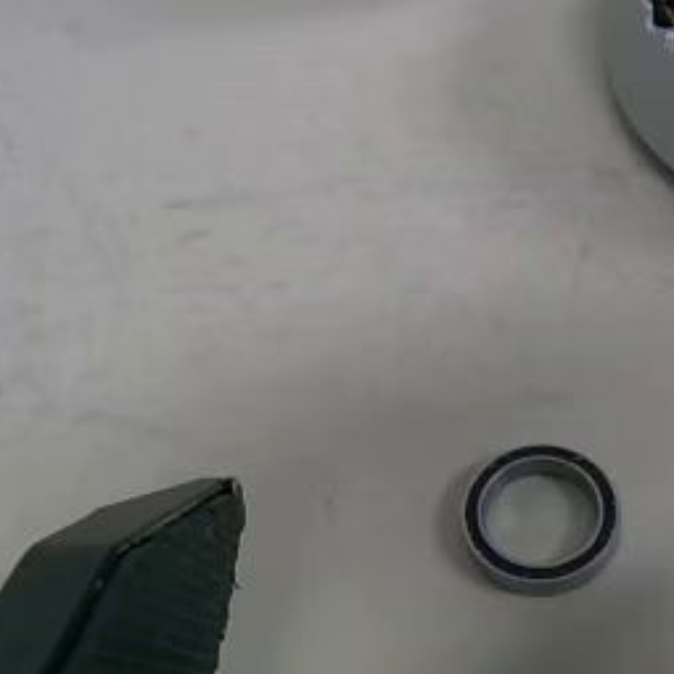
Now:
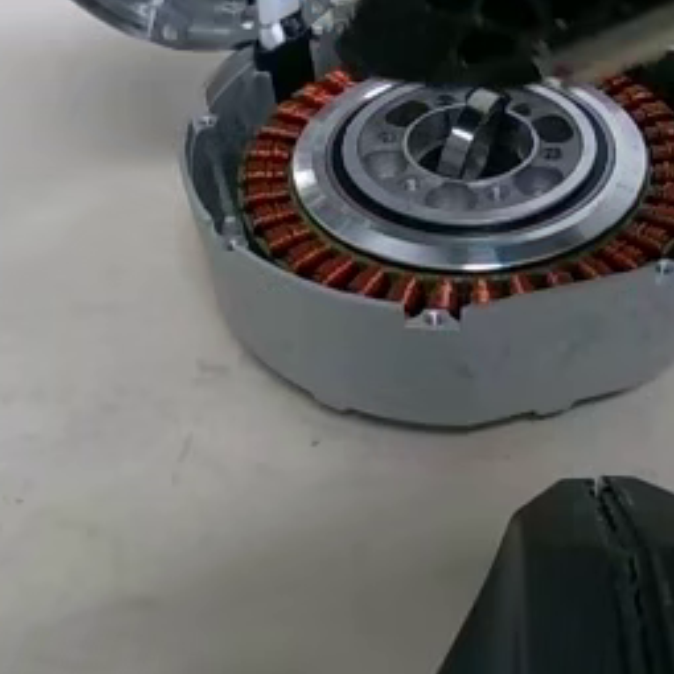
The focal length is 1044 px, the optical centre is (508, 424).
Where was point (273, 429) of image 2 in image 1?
out of view
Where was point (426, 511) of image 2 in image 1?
out of view
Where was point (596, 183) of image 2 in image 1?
out of view
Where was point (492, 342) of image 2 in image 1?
out of view
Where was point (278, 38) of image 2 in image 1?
out of view
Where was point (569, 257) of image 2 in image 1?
out of view
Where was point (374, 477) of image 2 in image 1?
out of view
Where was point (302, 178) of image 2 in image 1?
out of view
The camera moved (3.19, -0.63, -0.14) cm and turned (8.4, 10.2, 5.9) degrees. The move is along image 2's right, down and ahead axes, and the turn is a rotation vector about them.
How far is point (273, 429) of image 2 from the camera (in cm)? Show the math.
Same point in image 1: out of view, so can't triangulate
Estimated depth ≈ 16.4 cm
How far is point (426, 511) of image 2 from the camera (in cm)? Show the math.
Same point in image 1: out of view, so can't triangulate
Estimated depth ≈ 15.3 cm
